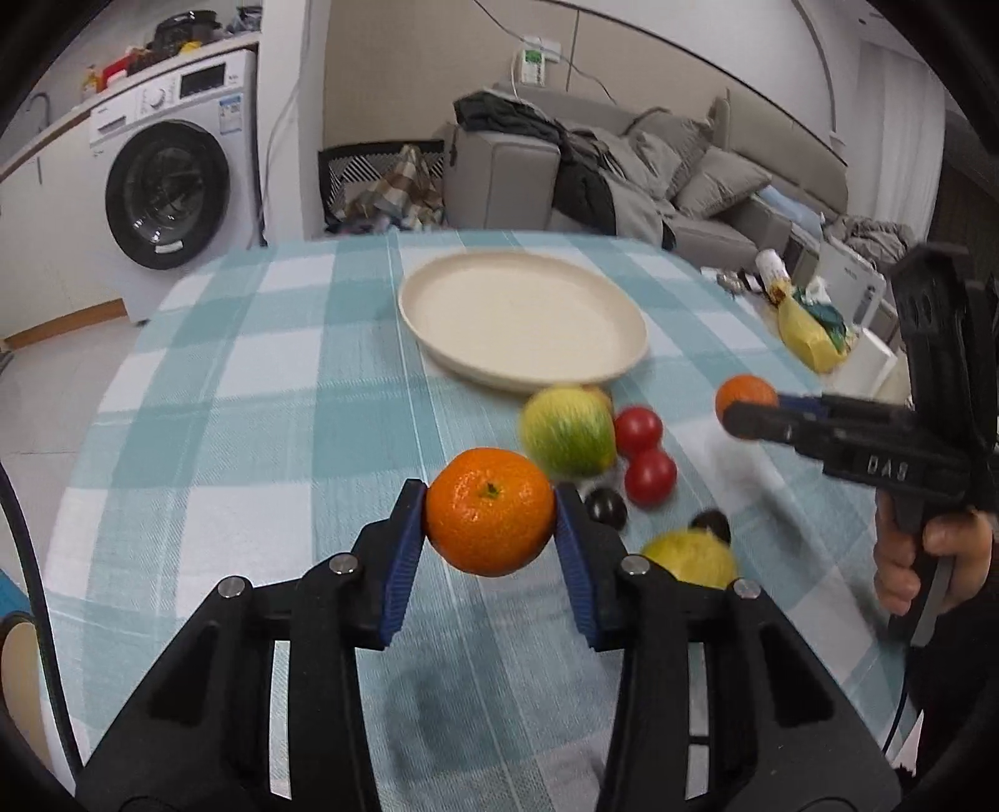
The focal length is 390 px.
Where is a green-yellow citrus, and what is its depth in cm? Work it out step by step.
Location: (567, 431)
Edges: (519, 440), (614, 429)
Apparent span = √((614 - 519)² + (440 - 429)²) = 96 px
Actual span ≈ 5.8 cm
Distance from the camera = focal length × actual span / apparent span = 390 × 5.8 / 96 = 23.6 cm
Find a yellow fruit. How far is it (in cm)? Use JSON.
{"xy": [690, 556], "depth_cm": 15.7}
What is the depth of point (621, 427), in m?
0.257
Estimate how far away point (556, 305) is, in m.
0.399
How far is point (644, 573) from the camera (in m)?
0.073
